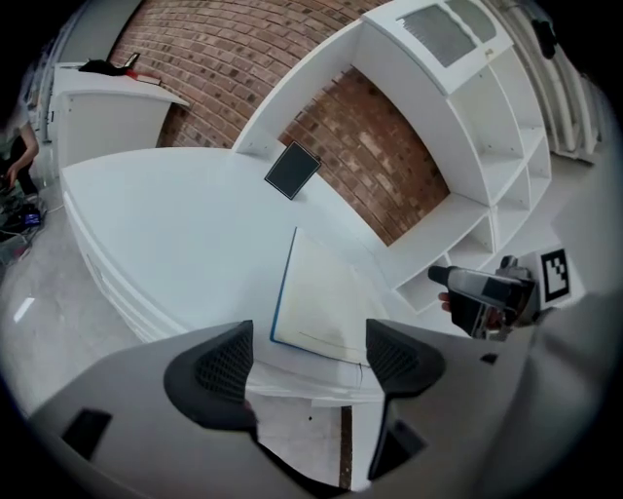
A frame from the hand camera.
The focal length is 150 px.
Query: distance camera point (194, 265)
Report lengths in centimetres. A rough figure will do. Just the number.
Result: 10
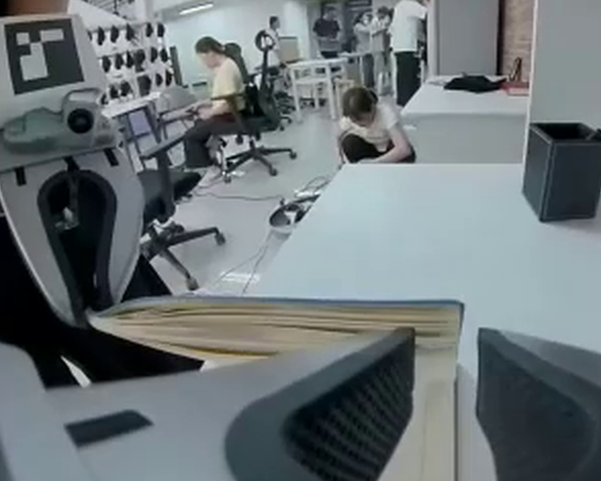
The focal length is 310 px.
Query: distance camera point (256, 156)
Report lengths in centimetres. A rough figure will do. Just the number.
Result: 304
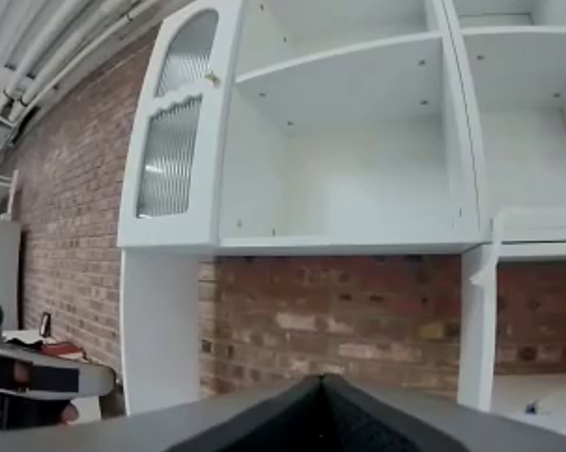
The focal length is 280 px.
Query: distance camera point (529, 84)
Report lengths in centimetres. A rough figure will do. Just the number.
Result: 40
